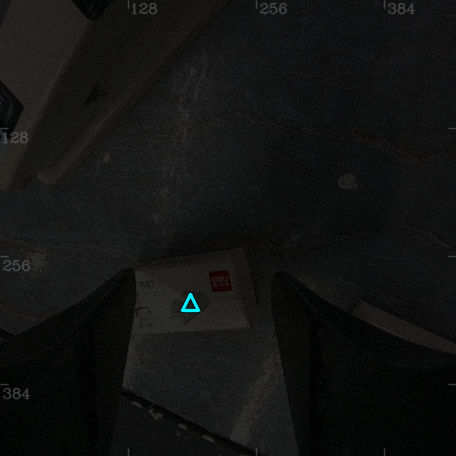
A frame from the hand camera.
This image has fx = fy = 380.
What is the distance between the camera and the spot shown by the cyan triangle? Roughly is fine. about 6 inches
